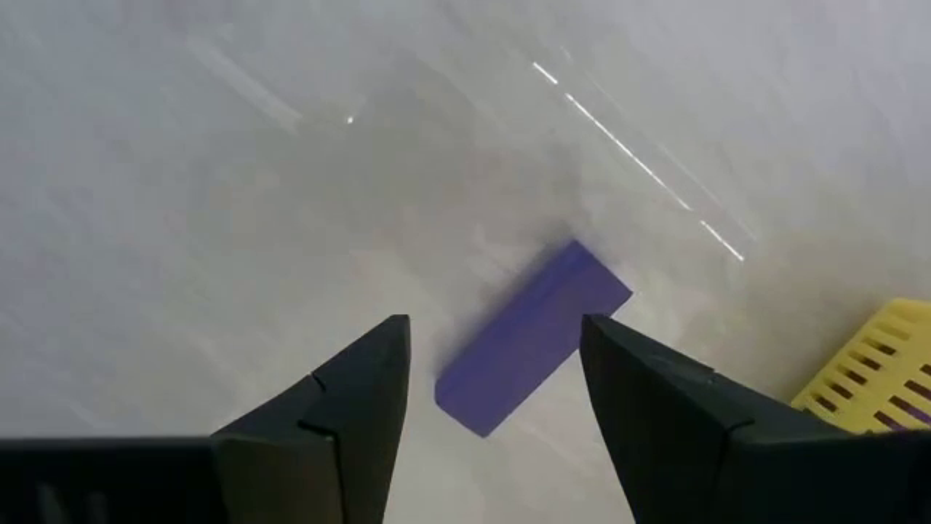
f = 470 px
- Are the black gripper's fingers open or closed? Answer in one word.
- Open
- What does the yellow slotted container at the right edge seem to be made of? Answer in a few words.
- Yellow molded plastic
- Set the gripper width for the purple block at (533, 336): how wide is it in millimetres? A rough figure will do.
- 30 millimeters
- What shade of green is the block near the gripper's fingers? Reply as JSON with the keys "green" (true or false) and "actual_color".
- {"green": false, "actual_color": "purple"}
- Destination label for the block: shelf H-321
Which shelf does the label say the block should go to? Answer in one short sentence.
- The block should go to shelf H-321.
